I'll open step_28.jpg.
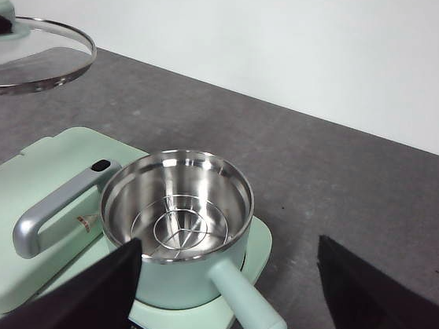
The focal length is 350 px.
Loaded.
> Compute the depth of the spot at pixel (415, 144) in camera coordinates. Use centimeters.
about 69.7 cm
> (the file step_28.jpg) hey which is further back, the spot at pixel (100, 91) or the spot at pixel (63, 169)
the spot at pixel (100, 91)
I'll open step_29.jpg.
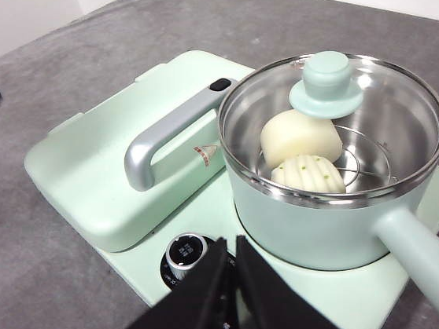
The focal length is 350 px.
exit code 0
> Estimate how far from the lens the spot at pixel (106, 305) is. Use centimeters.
about 33.5 cm
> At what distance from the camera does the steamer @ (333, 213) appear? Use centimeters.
about 21.4 cm
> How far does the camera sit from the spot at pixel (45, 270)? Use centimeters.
about 37.1 cm
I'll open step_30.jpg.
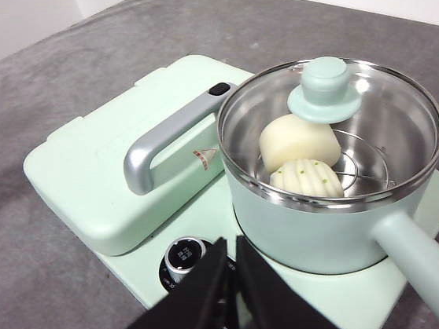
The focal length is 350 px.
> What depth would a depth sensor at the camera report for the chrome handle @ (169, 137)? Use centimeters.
about 30.4 cm
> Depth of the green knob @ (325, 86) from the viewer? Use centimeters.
about 22.6 cm
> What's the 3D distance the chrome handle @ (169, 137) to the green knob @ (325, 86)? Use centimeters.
about 13.8 cm
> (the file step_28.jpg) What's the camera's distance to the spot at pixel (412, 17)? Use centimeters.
about 58.5 cm
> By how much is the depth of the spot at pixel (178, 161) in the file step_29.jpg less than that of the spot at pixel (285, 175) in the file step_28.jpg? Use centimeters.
29.7 cm
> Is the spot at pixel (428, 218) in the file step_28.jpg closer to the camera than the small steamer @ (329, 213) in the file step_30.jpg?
no
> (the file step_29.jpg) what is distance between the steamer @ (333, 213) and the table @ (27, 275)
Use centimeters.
about 32.0 cm
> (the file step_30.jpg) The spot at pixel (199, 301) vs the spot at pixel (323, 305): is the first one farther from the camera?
no
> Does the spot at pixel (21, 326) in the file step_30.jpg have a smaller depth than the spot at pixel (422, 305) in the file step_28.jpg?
no
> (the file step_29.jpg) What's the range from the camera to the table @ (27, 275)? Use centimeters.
about 37.0 cm
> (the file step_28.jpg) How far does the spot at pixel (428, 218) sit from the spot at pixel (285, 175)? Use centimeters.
about 23.4 cm
